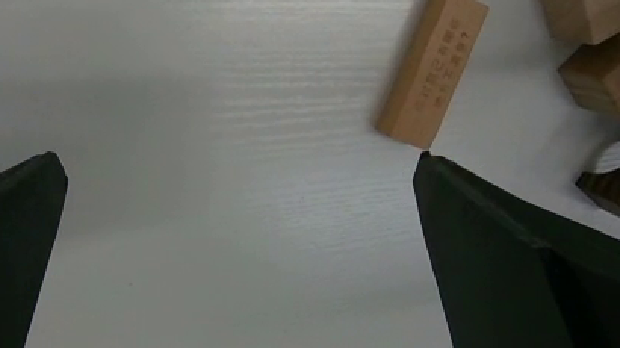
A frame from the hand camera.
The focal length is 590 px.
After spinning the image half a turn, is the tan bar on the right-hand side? no
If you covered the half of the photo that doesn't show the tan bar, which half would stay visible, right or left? right
